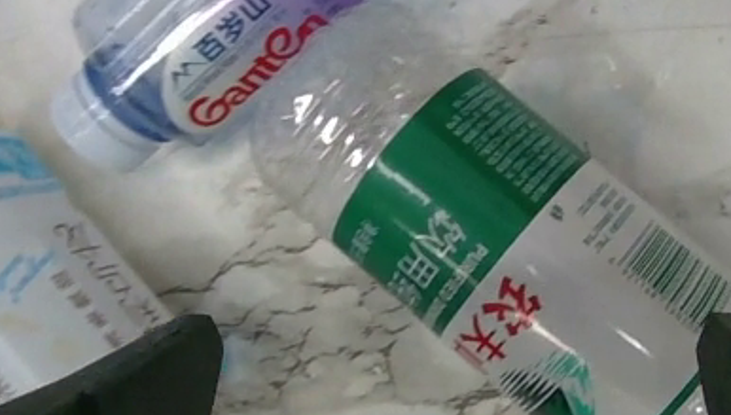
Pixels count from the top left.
| closer one (pixel column 328, row 389, pixel column 362, row 29) | Pixel column 362, row 29 |
| depth of pixel column 722, row 82 | 225 millimetres |
| straight-line distance pixel column 362, row 29 to pixel column 538, row 93 | 60 millimetres |
